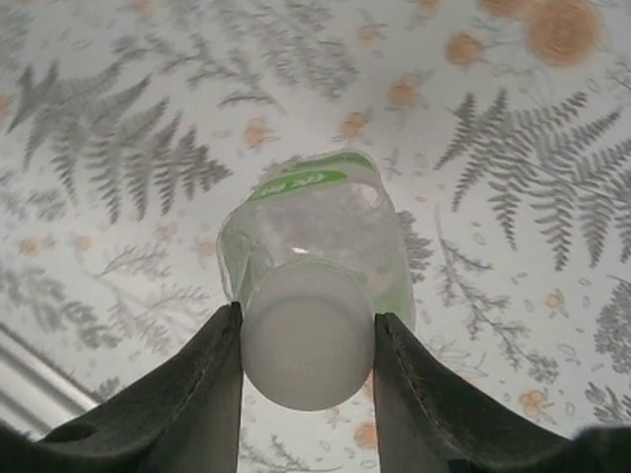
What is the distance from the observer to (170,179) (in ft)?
1.310

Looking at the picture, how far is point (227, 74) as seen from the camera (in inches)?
15.12

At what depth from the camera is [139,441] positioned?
67 millimetres

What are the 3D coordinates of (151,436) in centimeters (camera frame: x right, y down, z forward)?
(-1.9, 2.3, 7.0)

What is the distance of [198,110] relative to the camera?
15.35 inches

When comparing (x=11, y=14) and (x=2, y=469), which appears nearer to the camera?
(x=2, y=469)

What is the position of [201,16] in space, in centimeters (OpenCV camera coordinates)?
(-7.2, -13.9, 38.2)

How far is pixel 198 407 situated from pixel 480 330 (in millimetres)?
319

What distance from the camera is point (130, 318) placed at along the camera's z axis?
41.7cm

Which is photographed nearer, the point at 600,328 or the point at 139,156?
the point at 600,328

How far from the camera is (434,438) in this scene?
72 millimetres

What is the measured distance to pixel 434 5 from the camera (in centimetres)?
35.8

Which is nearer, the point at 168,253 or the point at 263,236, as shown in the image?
the point at 263,236

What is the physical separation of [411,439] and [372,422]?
326 mm

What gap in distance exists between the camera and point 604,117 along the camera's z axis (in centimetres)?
35.1

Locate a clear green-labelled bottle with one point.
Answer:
(323, 227)

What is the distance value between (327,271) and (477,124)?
0.250m

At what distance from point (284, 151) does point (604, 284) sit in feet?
0.693
